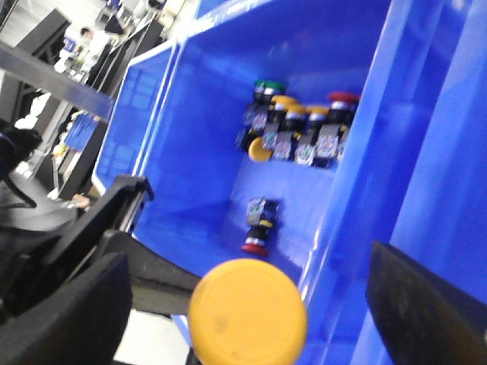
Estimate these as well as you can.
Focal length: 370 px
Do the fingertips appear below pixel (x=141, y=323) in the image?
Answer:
no
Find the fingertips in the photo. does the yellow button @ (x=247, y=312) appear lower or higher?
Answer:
lower
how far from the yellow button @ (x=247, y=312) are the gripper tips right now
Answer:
around 1.3 centimeters
